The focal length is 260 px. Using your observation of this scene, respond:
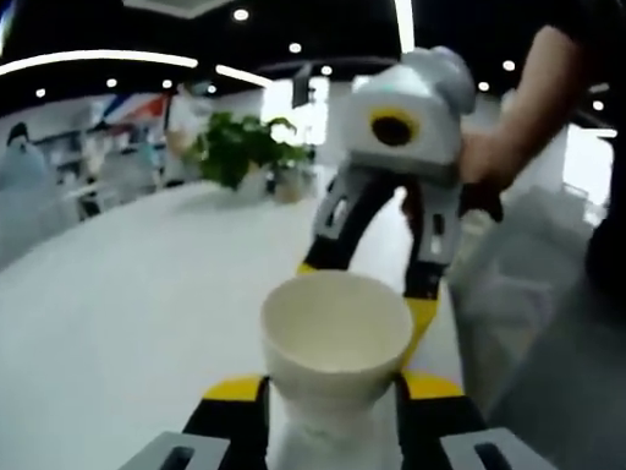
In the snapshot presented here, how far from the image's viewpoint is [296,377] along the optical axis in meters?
0.09

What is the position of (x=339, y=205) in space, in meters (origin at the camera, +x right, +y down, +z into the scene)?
(0.018, -0.021, 0.179)

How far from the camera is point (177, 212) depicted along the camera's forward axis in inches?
29.01

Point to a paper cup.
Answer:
(335, 332)

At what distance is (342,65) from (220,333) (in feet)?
18.81

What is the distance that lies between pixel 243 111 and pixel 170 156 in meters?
4.71

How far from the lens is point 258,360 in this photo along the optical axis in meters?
0.22

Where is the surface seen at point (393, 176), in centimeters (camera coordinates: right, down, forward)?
(5.4, -4.1, 17.1)

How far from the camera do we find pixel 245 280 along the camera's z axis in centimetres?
36.3

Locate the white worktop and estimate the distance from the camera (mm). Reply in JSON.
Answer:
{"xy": [116, 332], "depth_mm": 237}

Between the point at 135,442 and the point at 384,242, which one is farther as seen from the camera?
the point at 384,242

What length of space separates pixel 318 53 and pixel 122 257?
504.3 centimetres

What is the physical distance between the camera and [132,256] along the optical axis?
0.44 m

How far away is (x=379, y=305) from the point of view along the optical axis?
0.12 m

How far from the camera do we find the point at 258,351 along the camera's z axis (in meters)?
0.23

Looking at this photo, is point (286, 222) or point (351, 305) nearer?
point (351, 305)

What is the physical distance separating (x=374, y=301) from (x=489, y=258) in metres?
0.28

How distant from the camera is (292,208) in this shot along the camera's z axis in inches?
29.40

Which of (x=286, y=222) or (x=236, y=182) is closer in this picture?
(x=286, y=222)
